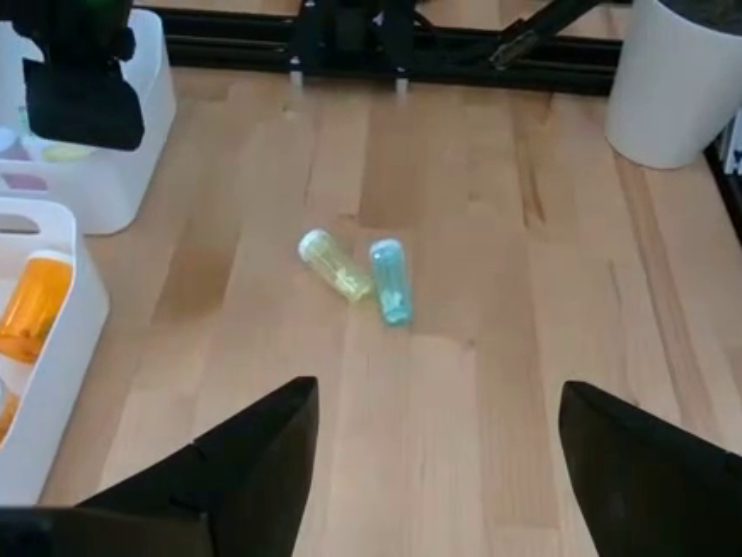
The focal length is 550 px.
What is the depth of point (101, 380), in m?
0.371
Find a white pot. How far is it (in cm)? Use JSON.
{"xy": [695, 68], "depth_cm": 42.7}
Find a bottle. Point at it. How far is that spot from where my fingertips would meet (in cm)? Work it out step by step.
Where the fingertips would meet: pixel (442, 409), depth ≈ 11.0 cm
Bottle: pixel (388, 254), depth ≈ 41.6 cm
Forward = object depth − fingertip depth = 41.6 − 11.0 = 30.6 cm
Right of the fingertips ≈ -1.2 cm
Down from the fingertips ≈ -6.3 cm
Distance = √(forward² + right² + down²) = √(30.6² + (-1.2)² + (-6.3)²) = 31.3 cm
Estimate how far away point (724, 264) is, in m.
0.458
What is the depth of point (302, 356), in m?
0.389
